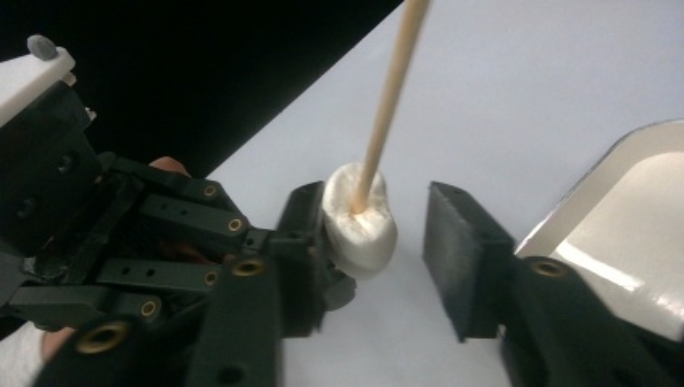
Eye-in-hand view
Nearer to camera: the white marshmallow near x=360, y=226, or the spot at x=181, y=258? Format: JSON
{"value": "white marshmallow near x=360, y=226"}
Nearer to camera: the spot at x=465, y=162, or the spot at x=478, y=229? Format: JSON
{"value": "spot at x=478, y=229"}
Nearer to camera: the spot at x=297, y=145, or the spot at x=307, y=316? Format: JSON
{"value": "spot at x=307, y=316"}
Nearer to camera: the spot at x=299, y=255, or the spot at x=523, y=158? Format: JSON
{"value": "spot at x=299, y=255"}
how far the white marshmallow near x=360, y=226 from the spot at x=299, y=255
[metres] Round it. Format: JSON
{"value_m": 0.02}
